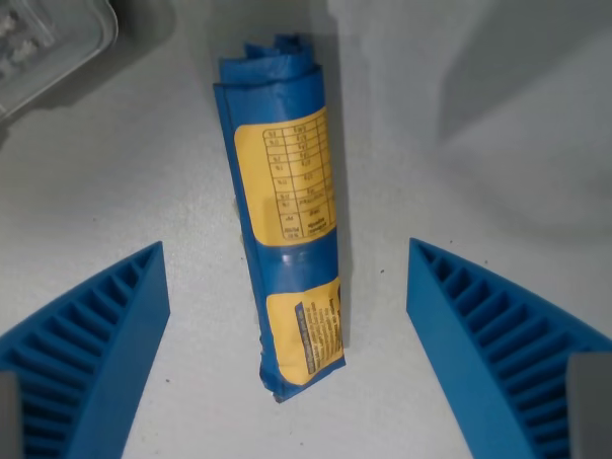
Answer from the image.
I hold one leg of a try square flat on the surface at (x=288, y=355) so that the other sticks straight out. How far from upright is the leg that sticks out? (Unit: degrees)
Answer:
7
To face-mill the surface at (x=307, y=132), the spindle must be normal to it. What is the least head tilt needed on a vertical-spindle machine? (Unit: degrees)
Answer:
23
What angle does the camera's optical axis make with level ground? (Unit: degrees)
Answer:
65
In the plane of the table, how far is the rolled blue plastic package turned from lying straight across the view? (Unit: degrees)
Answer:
84
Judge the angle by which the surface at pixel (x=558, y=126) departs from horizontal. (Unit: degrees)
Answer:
0
